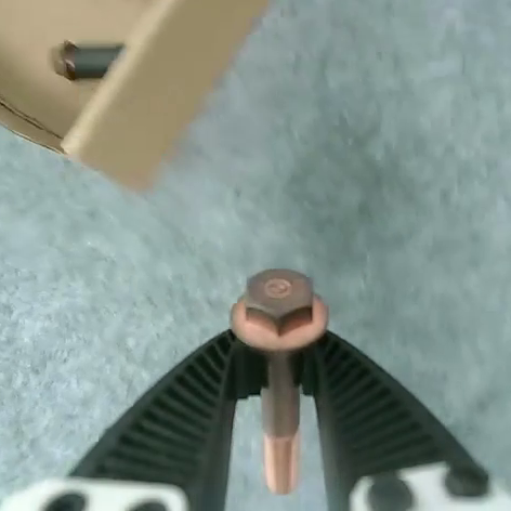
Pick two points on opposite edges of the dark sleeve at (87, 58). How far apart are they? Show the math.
Actual size ≈ 1.8 cm
Edges: (87, 79), (88, 44)
Size in the image = sqrt((88 - 87)^2 + (79 - 44)^2) = 35 px
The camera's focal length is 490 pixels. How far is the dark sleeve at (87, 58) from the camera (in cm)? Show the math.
Distance = focal length * actual size / size in the image = 490 * 1.8 / 35 = 25.2 cm
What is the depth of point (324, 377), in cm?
10.4
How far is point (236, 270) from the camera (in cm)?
25.7
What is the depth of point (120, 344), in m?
0.261
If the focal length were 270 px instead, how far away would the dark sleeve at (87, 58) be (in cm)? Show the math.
Distance = focal length * actual size / size in the image = 270 * 1.8 / 35 = 13.9 cm
